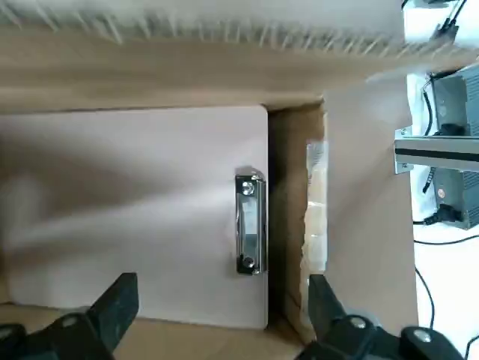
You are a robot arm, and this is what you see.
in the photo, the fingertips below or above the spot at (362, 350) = Above
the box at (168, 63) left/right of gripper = Left
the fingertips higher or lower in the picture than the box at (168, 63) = Lower
